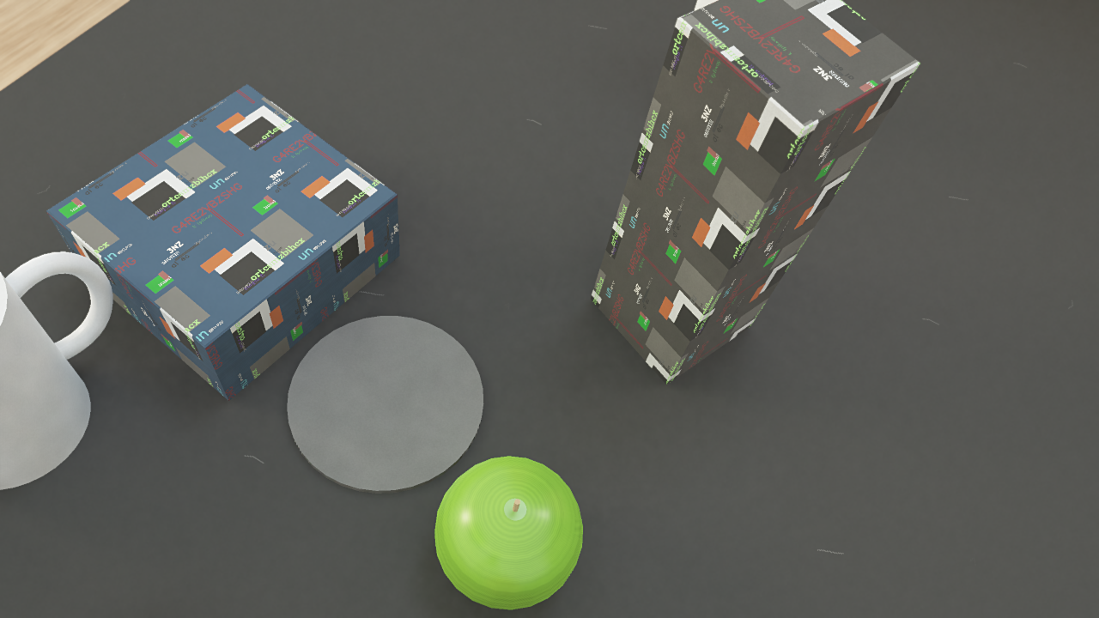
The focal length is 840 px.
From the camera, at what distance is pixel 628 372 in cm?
48.8

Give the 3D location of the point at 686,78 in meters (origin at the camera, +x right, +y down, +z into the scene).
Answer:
(0.057, -0.096, 0.347)

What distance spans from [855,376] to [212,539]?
1.214ft

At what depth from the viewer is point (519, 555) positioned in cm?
36.4

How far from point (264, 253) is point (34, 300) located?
145 mm

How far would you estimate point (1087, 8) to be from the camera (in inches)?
29.19

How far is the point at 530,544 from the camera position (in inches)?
14.38

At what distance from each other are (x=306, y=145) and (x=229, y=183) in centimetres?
4.7

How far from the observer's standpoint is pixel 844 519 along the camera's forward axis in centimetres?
45.6

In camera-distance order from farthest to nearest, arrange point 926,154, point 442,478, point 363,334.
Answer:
point 926,154
point 363,334
point 442,478

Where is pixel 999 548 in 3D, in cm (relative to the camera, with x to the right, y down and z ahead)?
(24.7, 13.1, 45.9)

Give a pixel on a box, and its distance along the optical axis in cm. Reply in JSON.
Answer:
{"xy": [739, 166], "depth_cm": 34.7}

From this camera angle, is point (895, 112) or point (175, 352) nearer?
point (175, 352)

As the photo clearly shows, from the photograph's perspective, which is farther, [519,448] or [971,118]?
[971,118]

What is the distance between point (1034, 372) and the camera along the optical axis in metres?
0.524

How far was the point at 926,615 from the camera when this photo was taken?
0.434 m

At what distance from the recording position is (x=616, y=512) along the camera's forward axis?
44.2cm

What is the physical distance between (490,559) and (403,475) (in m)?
0.089
